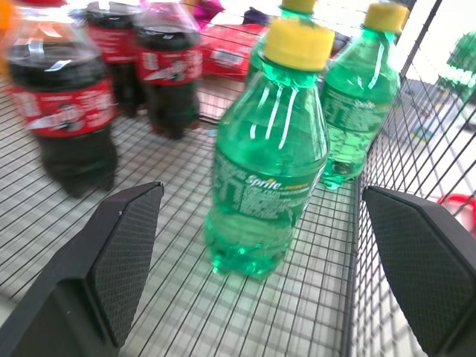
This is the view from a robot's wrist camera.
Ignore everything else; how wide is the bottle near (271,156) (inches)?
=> 2.3 inches
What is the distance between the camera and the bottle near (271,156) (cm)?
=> 14.4 centimeters
